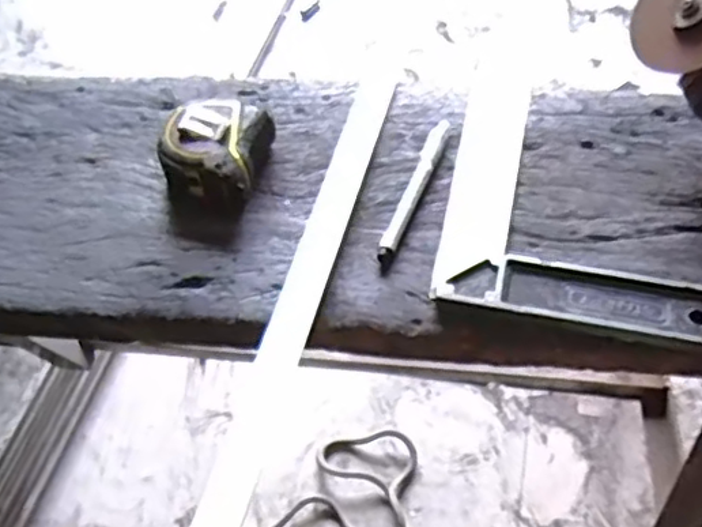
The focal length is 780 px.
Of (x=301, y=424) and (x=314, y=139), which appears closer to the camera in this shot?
(x=314, y=139)

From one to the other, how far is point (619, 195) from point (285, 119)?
0.867ft

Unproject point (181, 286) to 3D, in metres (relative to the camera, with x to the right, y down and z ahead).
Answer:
(-0.116, 0.016, 0.533)

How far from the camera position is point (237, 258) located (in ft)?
1.796

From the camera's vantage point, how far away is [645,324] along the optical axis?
0.491m

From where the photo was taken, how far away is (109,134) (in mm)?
632

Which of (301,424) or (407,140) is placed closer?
(407,140)

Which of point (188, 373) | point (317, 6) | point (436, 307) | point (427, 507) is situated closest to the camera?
point (436, 307)

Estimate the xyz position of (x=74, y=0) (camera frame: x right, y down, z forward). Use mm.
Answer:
(-500, -474, 1411)

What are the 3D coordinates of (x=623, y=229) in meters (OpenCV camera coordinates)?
(0.192, -0.024, 0.551)

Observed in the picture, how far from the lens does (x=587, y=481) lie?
0.841m

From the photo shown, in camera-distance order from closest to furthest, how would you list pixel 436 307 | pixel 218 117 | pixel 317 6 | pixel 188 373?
1. pixel 436 307
2. pixel 218 117
3. pixel 188 373
4. pixel 317 6

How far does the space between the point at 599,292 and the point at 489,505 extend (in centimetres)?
40.3

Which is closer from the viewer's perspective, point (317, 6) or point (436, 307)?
point (436, 307)

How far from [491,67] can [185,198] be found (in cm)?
82.2

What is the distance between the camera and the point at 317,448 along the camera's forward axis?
0.880 m

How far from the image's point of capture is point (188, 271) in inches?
21.29

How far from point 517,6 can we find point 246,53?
18.45 inches

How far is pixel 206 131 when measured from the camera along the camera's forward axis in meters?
0.566

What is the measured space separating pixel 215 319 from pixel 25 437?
0.490 metres

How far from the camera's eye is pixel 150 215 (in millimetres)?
573

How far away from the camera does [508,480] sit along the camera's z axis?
33.52 inches

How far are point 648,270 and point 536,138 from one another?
14.0 cm
